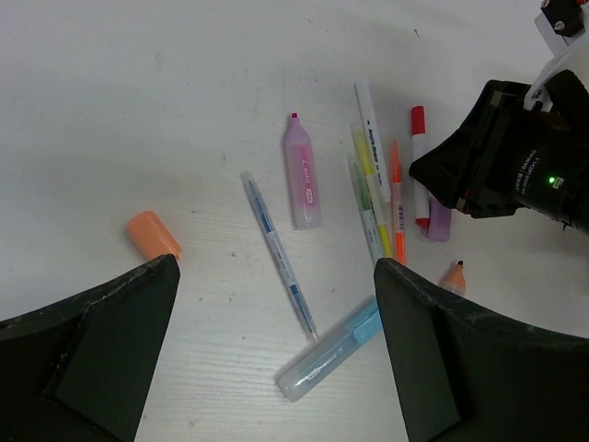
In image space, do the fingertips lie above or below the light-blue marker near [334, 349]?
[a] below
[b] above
b

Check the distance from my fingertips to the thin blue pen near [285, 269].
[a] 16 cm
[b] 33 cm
a

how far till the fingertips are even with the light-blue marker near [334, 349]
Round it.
3 cm

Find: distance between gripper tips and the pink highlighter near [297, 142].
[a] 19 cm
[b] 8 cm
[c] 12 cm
a

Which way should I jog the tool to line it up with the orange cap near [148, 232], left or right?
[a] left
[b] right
a

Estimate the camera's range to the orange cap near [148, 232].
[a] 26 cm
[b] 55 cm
a

